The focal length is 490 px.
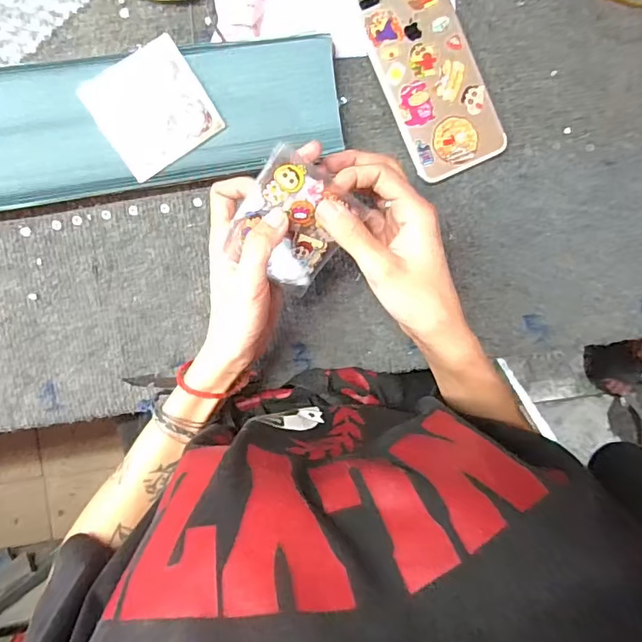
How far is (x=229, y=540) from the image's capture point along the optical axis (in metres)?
0.201

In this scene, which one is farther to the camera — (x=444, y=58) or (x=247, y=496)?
(x=444, y=58)

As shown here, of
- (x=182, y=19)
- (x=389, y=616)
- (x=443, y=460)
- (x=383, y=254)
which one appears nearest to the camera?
(x=389, y=616)

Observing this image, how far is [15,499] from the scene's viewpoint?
125.0 cm

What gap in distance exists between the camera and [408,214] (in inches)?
11.96

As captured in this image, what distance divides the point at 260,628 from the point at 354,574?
41 mm

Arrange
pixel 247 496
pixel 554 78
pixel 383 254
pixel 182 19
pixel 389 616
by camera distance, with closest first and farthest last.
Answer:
pixel 389 616 → pixel 247 496 → pixel 383 254 → pixel 182 19 → pixel 554 78

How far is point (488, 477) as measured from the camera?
23.2cm

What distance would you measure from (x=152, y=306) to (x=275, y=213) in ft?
0.482

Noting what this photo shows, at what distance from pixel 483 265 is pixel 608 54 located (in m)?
0.197

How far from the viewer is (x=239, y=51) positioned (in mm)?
342

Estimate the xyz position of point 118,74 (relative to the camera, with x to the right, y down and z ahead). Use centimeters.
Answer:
(-14.1, -17.2, 31.7)

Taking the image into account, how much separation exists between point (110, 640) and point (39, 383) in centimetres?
23.9

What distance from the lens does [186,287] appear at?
38.2 centimetres

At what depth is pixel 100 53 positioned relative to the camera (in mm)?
343

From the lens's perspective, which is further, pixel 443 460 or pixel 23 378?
pixel 23 378

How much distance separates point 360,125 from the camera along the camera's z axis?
388 millimetres

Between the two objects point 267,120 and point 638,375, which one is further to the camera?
point 638,375

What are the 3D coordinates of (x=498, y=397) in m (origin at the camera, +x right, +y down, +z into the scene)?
(0.110, 0.046, 0.333)

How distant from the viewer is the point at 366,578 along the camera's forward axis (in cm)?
20.1

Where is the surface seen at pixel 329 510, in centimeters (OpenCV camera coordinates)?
(0.2, 8.2, 22.6)

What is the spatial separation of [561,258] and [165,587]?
383 millimetres

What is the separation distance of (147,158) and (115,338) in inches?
5.61
